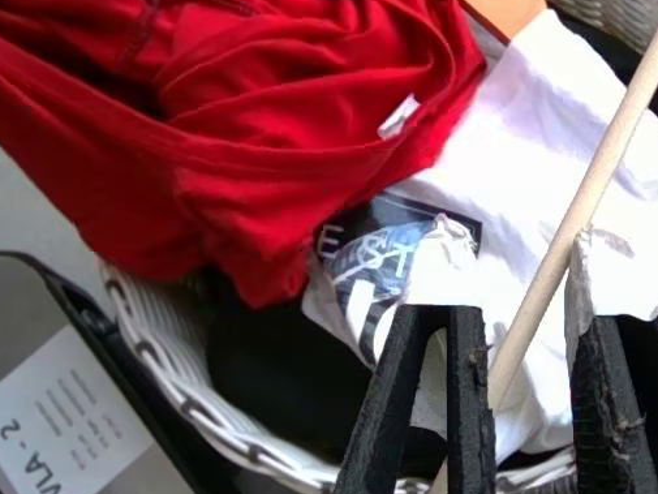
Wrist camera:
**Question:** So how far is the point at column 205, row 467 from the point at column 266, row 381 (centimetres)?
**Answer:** 9.9cm

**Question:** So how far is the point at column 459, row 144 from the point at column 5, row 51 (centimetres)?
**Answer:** 15.8cm

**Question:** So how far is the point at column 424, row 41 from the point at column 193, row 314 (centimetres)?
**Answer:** 25.0cm

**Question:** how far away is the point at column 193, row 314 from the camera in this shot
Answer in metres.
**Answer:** 0.501m

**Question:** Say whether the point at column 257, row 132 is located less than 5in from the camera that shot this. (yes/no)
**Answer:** no

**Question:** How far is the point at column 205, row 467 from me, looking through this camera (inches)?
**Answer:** 20.9in

